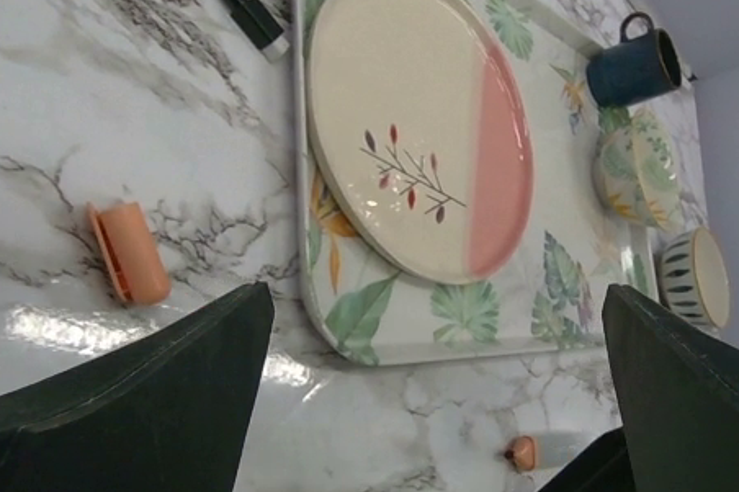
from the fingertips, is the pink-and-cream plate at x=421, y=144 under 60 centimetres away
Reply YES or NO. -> YES.
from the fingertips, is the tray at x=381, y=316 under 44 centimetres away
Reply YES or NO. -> YES.
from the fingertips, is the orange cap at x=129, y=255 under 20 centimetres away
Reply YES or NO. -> YES.
